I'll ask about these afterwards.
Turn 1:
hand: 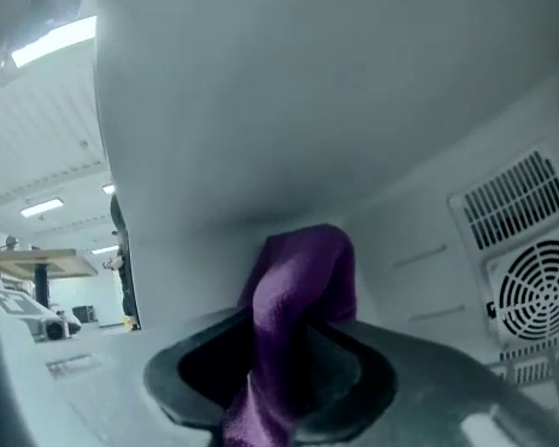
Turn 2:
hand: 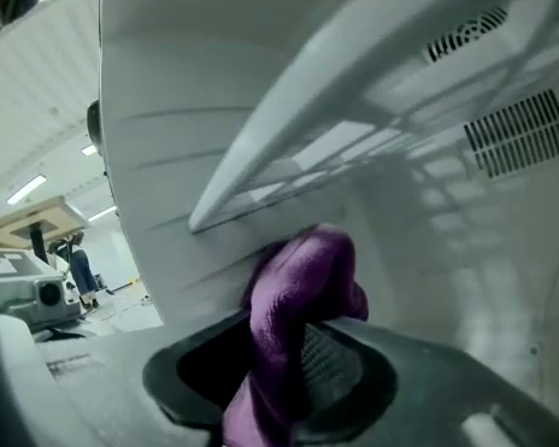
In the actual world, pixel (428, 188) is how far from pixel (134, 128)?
~24.4 cm

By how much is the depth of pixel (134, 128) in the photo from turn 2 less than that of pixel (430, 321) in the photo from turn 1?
3.7 cm

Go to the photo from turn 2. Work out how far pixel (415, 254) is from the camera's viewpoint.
~17.0 cm

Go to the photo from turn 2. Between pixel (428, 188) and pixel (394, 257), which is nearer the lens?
pixel (428, 188)

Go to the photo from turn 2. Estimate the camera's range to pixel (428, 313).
~16.9 cm

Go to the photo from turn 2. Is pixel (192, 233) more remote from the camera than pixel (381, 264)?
no

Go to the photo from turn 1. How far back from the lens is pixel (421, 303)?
~14.4 cm

